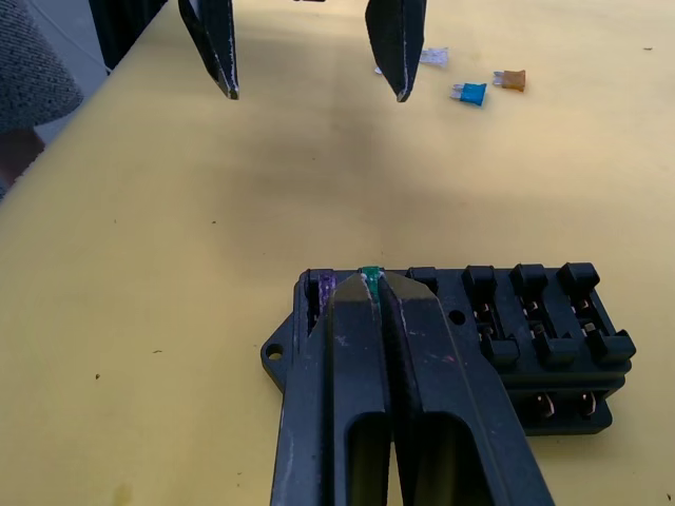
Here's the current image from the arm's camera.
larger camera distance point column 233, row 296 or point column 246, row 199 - Point column 246, row 199
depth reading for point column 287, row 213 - 17.8 centimeters
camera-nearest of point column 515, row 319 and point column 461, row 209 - Point column 515, row 319
